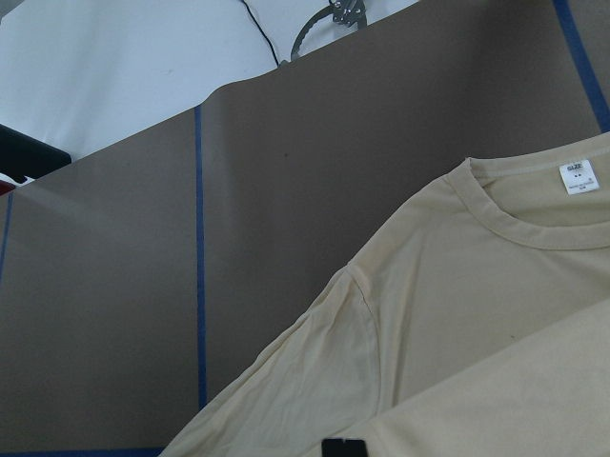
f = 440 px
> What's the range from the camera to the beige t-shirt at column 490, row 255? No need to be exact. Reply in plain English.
In this image, the depth of the beige t-shirt at column 490, row 255 is roughly 349mm.
